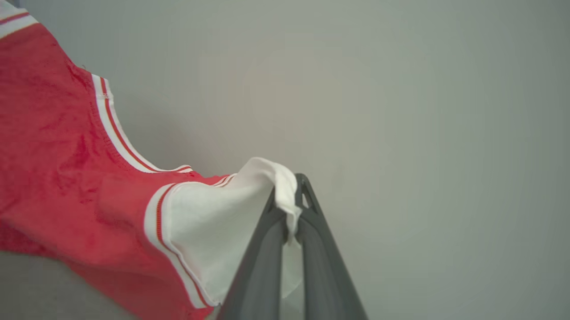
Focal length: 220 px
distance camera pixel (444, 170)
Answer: Around 25.4 centimetres.
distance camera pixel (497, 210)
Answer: Around 25.3 centimetres.
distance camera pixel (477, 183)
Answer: Around 24.9 centimetres.
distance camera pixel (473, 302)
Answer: Around 31.9 centimetres.
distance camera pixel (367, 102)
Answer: Around 25.6 centimetres.
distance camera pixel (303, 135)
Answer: Around 29.5 centimetres.
